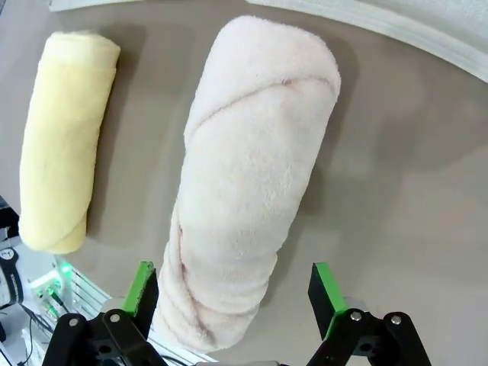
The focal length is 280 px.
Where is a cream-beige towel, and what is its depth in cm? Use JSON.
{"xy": [252, 175], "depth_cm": 13.2}
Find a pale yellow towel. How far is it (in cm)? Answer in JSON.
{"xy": [65, 137], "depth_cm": 20.0}
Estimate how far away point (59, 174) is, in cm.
20.7
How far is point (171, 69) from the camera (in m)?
0.21
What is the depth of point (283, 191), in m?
0.14
